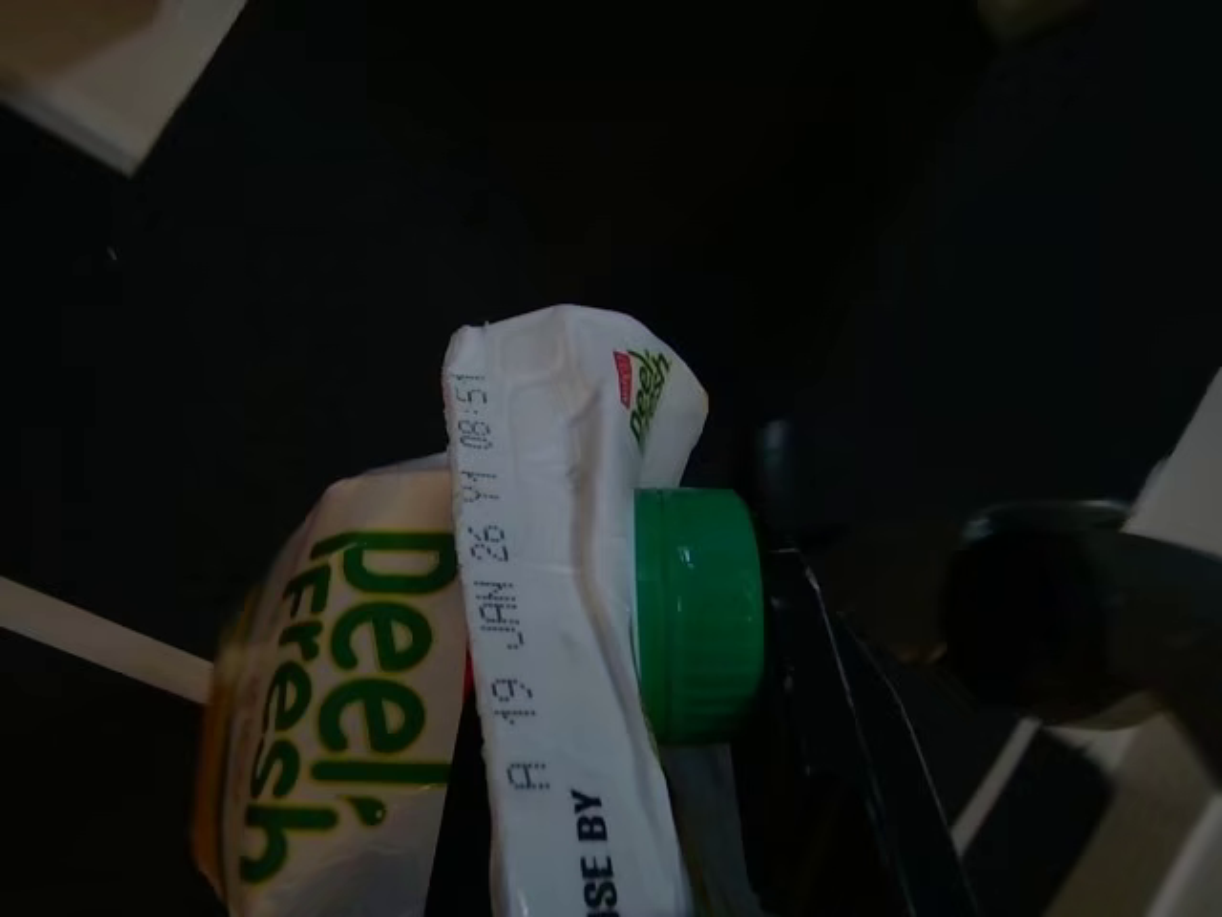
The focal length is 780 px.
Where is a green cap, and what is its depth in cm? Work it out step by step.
Pixel: (697, 562)
Endpoints: (700, 490), (700, 742)
Apparent size = 742 - 490 = 252 px
Actual size ~ 2.6 cm
Distance = focal length * actual size / apparent size = 780 * 2.6 / 252 = 8.0 cm
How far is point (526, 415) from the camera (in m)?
0.09
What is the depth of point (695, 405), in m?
0.11
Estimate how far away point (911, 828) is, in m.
0.06
